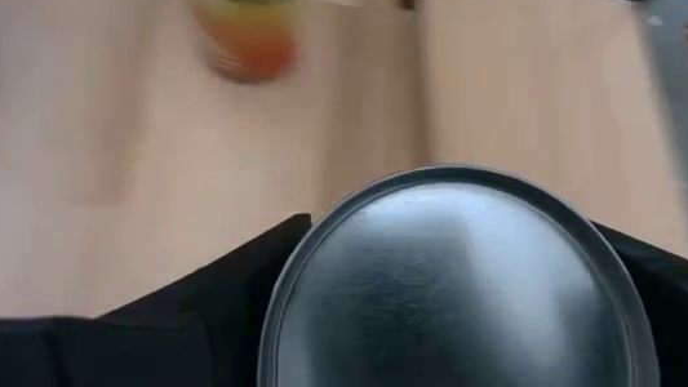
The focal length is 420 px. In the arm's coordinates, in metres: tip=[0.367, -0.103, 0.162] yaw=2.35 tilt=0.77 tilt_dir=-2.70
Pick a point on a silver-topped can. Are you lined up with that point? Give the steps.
Silver-topped can: pixel (458, 284)
Spot straight below the gripper: (442, 227)
Error right in the image ≈ -0.008 m (measured parallel to the ground, though from here the point appears right of the landing spot)
Error up in the image ≈ -0.016 m
Image right, in the arm's axes = (cos(yaw), sin(yaw)) = (cos(2.35), sin(2.35)) = (-0.703, 0.711)
Image up, in the arm's axes = (-sin(yaw), cos(yaw)) = (-0.711, -0.703)
Move = error right * image right + error up * image up = -0.008 * (-0.703, 0.711) + (-0.016) * (-0.711, -0.703) = (0.017, 0.006) m
New position = tip + move = (0.367, -0.103) + (0.017, 0.006) = (0.384, -0.097) m
Length of the move = sqrt(0.017^2 + 0.006^2) = 0.018 m
Lined up (within 0.02 m)? 0.018 < 0.02, so yes
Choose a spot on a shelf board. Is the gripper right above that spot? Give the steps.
Shelf board: pixel (533, 92)
Spot straight below the gripper: (442, 227)
Error right in the image ≈ 0.120 m
Error up in the image ≈ 0.122 m
Image right, in the arm's axes = (cos(yaw), sin(yaw)) = (cos(2.35), sin(2.35)) = (-0.703, 0.711)
Image up, in the arm's axes = (-sin(yaw), cos(yaw)) = (-0.711, -0.703)
Move = error right * image right + error up * image up = 0.120 * (-0.703, 0.711) + 0.122 * (-0.711, -0.703) = (-0.171, 0.000) m
New position = tip + move = (0.367, -0.103) + (-0.171, 0.000) = (0.196, -0.103) m
Length of the move = sqrt((-0.171)^2 + 0.000^2) = 0.171 m
Lined up (within 0.02 m)? 0.171 >= 0.02, so no
